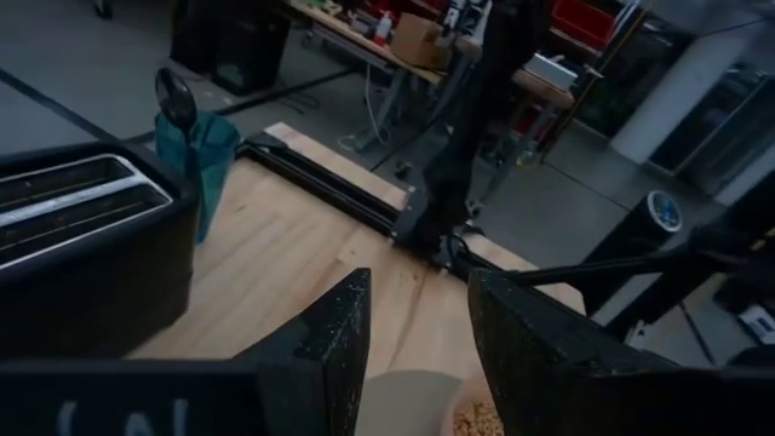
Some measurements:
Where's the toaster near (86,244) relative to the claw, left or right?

Confirmed: left.

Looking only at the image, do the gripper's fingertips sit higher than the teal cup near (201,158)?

No.

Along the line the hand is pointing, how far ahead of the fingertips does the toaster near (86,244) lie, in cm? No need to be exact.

15 centimeters ahead.

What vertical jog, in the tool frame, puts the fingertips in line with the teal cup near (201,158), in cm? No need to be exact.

It's 3 centimeters down.

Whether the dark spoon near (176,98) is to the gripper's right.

No.

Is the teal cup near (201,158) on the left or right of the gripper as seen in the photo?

From what I can see, left.

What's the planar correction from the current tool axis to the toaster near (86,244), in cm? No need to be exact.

It's 22 centimeters left and 5 centimeters down.

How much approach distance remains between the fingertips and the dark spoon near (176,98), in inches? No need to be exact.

I'd say 14 inches.

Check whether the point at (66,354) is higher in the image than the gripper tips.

No.

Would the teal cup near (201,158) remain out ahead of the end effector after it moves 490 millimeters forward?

No.

